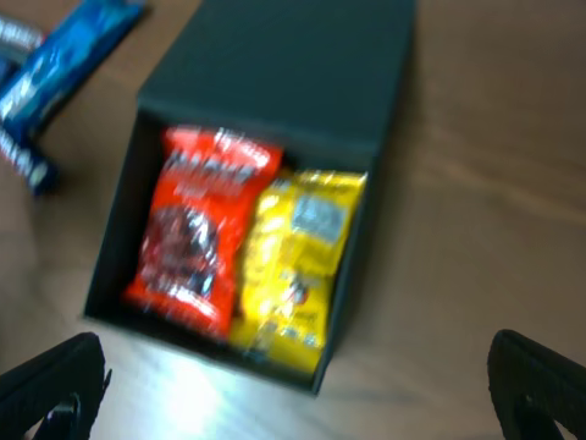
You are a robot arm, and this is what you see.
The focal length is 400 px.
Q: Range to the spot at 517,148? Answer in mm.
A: 341 mm
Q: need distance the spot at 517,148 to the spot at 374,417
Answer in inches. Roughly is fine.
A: 10 in
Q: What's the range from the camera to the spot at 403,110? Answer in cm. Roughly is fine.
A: 36 cm
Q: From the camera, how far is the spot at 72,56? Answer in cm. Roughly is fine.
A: 38 cm
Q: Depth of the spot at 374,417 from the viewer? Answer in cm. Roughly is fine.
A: 34 cm
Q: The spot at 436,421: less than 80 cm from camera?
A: yep
